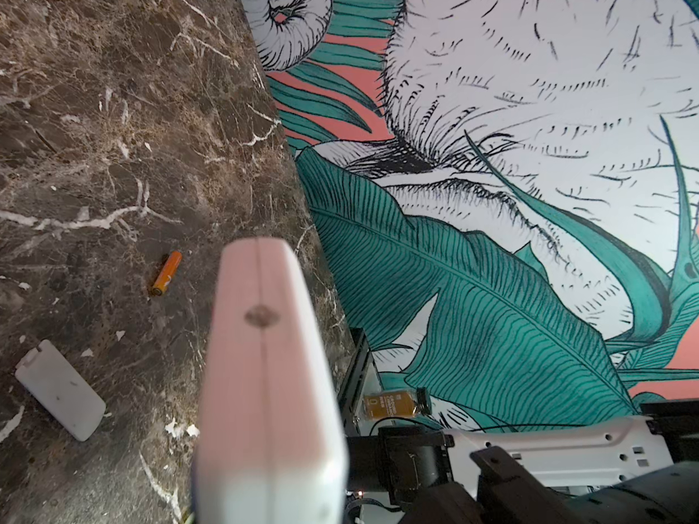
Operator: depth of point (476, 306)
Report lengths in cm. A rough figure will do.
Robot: Approximately 74cm.
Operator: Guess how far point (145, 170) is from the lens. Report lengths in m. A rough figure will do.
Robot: Depth: 0.30m.
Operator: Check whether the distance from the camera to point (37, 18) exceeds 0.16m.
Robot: Yes.
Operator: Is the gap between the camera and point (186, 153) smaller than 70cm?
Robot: Yes.
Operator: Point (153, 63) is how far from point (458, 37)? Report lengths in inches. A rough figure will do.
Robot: Roughly 19in in a straight line.
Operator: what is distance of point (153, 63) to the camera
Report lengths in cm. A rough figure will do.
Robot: I'd say 34cm.
